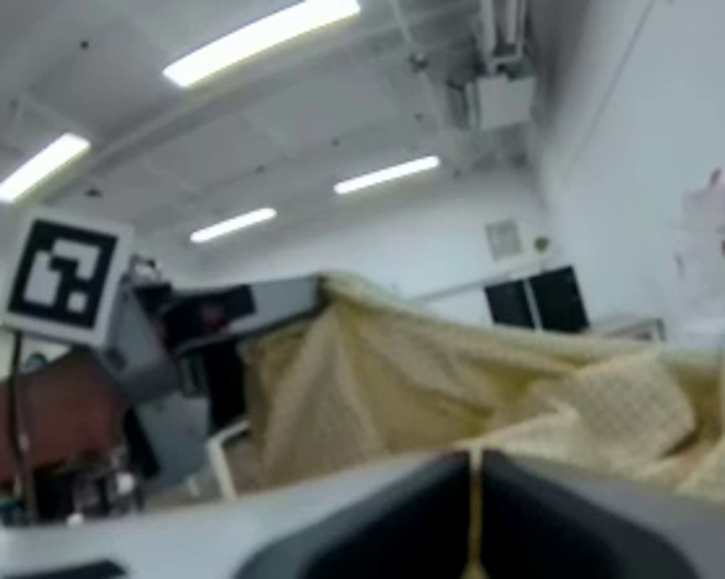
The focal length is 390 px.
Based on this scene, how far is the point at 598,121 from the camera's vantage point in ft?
6.989

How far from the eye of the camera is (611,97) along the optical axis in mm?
1806

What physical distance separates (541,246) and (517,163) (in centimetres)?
293.5

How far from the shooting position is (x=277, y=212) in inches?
230.17

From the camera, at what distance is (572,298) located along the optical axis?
241.0cm

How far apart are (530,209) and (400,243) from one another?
76.41 inches

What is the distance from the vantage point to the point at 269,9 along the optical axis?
275.2cm

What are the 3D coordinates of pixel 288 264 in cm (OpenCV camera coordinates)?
(-115.1, -37.4, 622.6)

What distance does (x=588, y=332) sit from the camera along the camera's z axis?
7.703 ft

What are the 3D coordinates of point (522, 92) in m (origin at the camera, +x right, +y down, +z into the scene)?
(1.341, -1.749, 2.999)

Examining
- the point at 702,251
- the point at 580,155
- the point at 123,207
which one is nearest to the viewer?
the point at 702,251

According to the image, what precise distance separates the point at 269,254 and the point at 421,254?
2.393 m

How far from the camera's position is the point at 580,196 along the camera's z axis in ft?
10.061

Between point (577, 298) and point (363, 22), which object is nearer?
point (577, 298)

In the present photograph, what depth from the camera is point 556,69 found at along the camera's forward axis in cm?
264.9

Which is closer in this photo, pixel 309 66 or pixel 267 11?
pixel 267 11

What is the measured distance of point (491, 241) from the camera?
524.9 cm

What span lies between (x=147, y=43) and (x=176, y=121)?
0.914 meters

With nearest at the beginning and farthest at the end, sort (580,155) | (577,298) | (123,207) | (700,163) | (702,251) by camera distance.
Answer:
(702,251) → (700,163) → (577,298) → (580,155) → (123,207)

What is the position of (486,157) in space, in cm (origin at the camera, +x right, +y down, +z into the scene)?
(171.9, -190.4, 523.9)

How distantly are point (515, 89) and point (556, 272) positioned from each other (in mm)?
1705

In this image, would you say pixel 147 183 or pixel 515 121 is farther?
pixel 147 183

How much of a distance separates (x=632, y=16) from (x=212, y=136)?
13.595 ft
